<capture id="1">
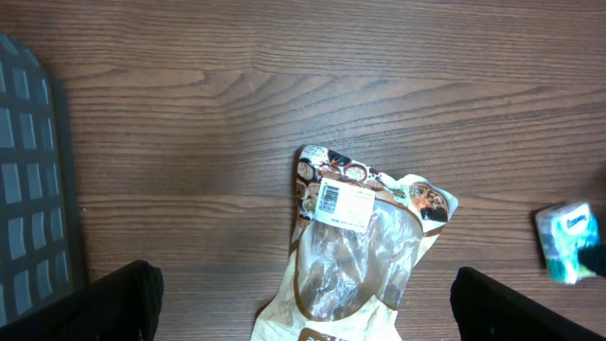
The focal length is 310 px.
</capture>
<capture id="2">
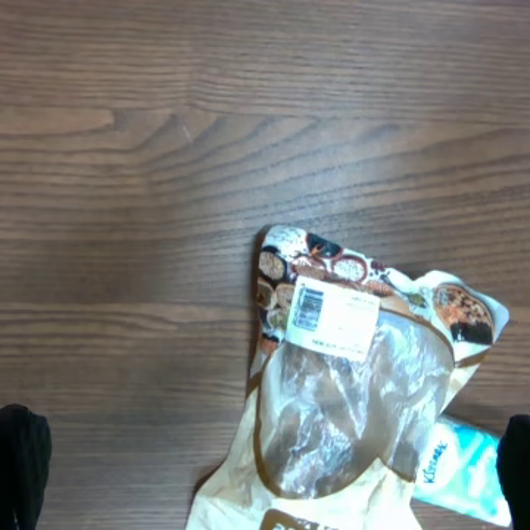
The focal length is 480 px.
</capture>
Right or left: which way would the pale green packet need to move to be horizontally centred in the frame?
Left
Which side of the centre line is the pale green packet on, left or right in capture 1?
Right
